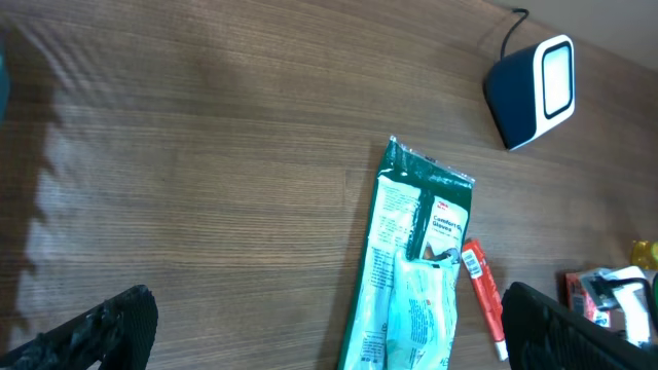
Input: If this photo were flipped top-to-bottom, on which side of centre would the barcode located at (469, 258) be: right or left?
Output: right
Input: From the camera's view, which way, right or left, would the gripper need to slide to meet the barcode?
Output: right
